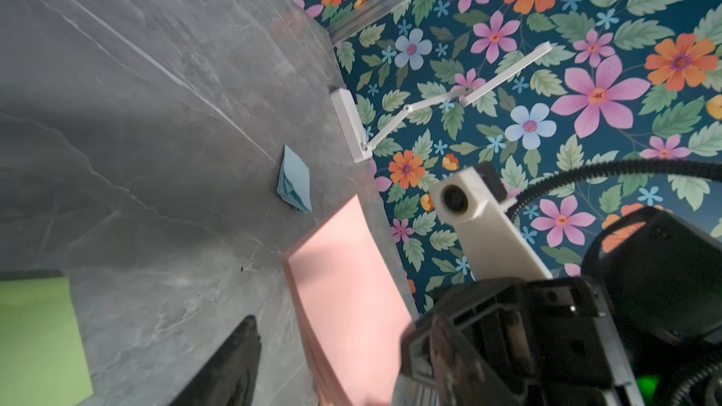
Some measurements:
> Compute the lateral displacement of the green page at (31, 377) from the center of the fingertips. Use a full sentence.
I need to move sideways to line up with the green page at (31, 377), and the move is 139 millimeters left.
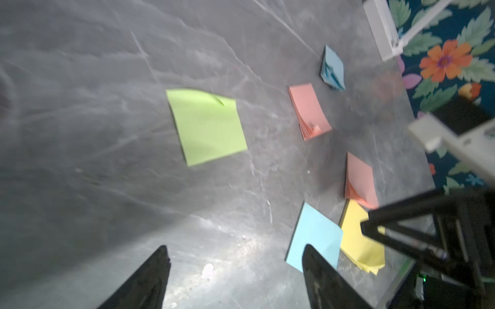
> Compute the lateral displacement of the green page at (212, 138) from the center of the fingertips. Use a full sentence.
I need to move sideways to line up with the green page at (212, 138), and the move is 30 millimeters left.
